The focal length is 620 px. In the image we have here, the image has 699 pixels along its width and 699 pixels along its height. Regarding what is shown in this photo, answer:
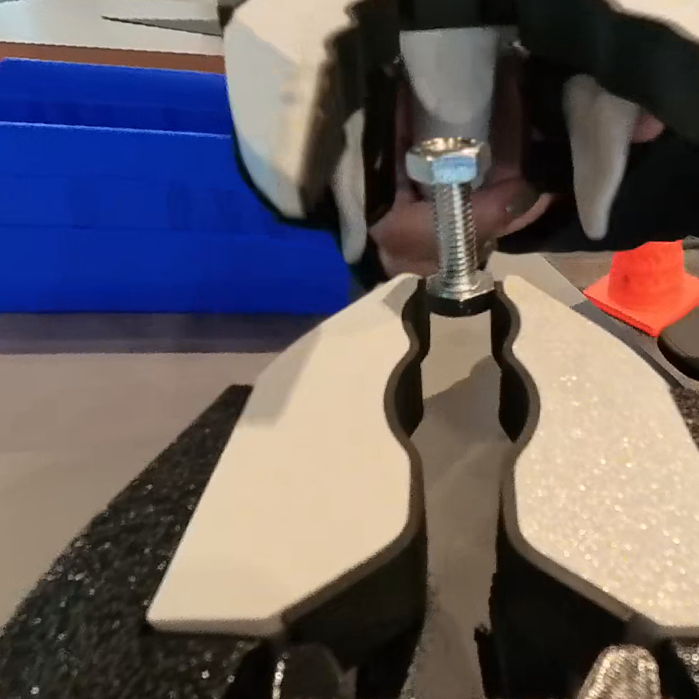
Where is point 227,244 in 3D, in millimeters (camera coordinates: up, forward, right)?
(57, 345, -61)

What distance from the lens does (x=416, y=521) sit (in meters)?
0.07

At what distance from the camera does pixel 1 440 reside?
279 millimetres

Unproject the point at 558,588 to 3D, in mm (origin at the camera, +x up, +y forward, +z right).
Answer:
(-26, 66, 23)

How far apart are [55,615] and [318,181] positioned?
6.0cm

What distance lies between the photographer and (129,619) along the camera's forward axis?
7.0cm

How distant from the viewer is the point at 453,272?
11.9cm

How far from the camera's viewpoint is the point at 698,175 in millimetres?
282

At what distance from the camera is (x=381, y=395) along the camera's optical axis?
3.71 inches

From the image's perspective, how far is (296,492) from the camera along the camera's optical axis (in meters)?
0.08

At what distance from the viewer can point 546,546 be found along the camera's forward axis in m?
0.07

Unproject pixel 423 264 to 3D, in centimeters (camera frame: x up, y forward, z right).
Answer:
(3.0, 20.9, 2.7)

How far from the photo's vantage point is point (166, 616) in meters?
0.07
